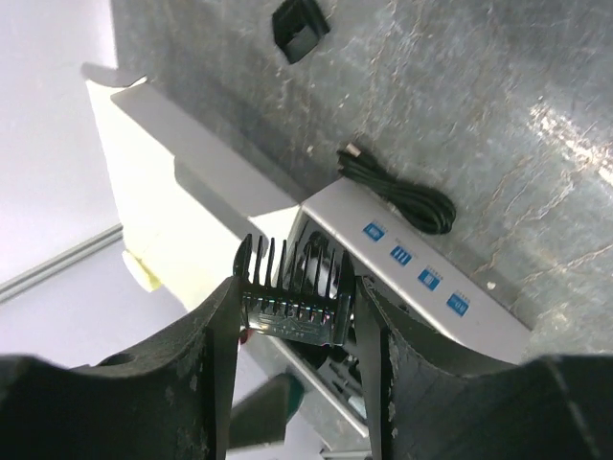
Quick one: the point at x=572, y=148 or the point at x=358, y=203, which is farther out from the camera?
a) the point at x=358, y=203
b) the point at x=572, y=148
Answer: a)
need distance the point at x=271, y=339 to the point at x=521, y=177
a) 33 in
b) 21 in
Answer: b)
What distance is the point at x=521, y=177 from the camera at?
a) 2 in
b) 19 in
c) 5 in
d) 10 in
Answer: d)
